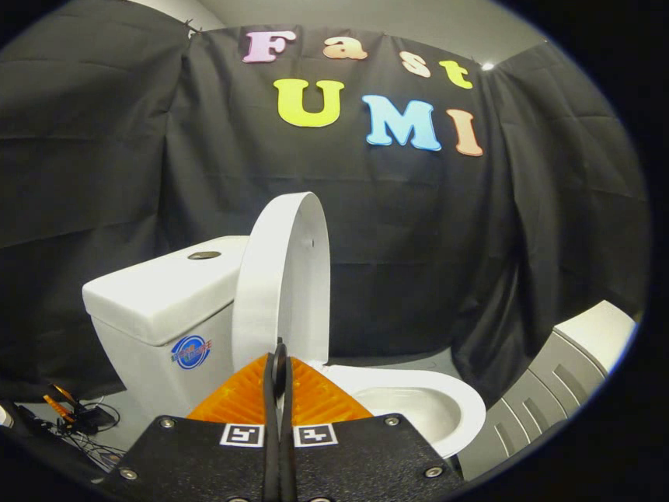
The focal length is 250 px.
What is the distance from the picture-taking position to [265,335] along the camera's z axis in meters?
0.131

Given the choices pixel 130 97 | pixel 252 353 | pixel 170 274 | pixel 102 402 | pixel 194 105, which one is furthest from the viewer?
pixel 194 105

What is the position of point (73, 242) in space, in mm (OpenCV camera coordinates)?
(-771, -30, 460)

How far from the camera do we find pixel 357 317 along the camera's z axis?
109.1cm

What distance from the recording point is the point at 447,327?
3.983ft

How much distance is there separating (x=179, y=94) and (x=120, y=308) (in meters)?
1.178

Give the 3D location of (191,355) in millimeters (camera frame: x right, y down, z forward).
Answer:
(-124, 110, 184)

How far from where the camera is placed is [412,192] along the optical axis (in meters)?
1.032

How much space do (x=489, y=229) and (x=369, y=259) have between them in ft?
2.249

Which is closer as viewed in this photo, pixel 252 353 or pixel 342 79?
pixel 252 353

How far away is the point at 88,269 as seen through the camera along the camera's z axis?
0.517 metres

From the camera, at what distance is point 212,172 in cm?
88.1

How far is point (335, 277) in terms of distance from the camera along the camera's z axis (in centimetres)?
103.5

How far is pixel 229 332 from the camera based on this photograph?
249 millimetres

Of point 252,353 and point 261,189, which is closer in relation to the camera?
point 252,353

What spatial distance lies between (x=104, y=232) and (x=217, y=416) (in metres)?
0.881

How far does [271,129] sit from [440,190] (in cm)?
78.5
